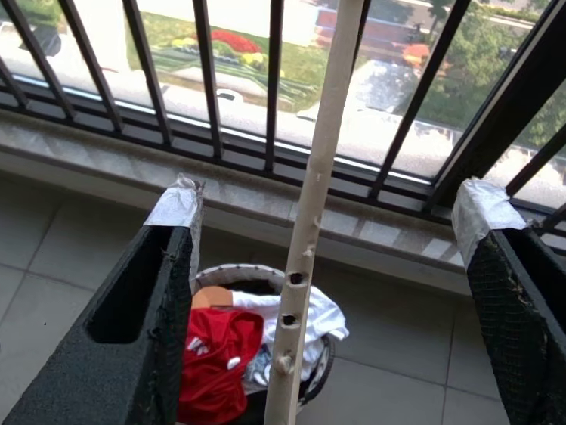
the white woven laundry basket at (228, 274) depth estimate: 107.2 cm.
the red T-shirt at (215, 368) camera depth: 91.0 cm.
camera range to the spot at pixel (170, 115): 115.7 cm.
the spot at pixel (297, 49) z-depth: 84.0 cm.
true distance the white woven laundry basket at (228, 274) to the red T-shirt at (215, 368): 22.4 cm.
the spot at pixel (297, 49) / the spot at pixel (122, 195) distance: 72.4 cm.
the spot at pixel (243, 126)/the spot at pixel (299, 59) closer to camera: The spot at pixel (299, 59).
